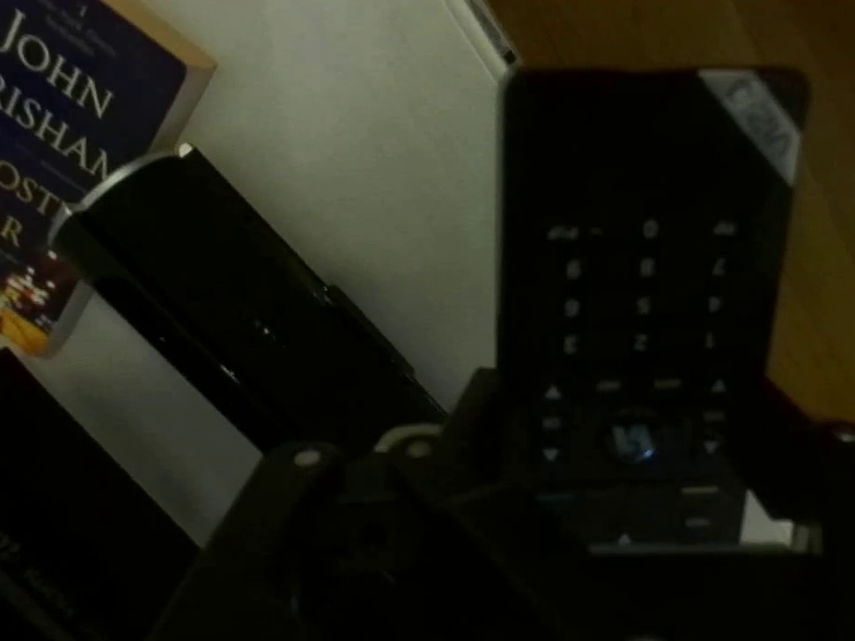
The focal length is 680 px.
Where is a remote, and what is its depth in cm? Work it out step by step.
Position in the image: (653, 154)
Opposite edges: (500, 305), (773, 311)
Span in the image = sqrt((773 - 500)^2 + (311 - 305)^2) = 273 px
Actual span: about 5.6 cm
Distance from the camera = focal length * actual span / span in the image = 680 * 5.6 / 273 = 13.9 cm
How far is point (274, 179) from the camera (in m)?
0.341
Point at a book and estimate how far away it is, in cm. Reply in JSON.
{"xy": [65, 88], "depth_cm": 31.8}
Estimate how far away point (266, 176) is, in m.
0.341
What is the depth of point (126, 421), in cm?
41.5
